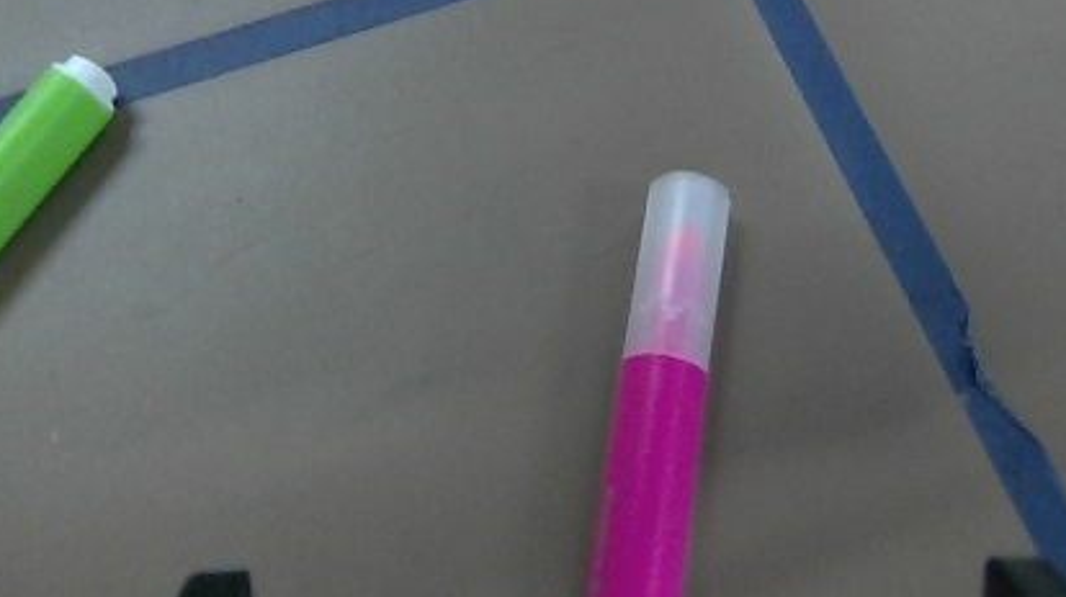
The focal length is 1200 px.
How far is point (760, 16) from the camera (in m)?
0.250
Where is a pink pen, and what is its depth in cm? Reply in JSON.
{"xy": [639, 557], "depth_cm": 19.8}
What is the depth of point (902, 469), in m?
0.211
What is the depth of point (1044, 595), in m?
0.134
